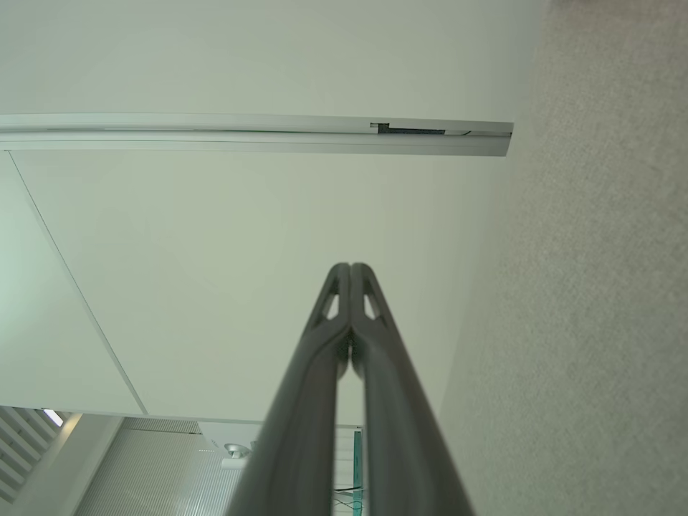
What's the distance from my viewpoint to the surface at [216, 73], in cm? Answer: 60.7cm
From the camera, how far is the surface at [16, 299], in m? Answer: 0.965m
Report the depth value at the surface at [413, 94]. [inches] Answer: 23.9in
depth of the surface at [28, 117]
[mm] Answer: 673mm
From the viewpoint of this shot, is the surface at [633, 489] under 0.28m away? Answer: Yes
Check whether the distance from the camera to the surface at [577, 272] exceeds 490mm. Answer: No
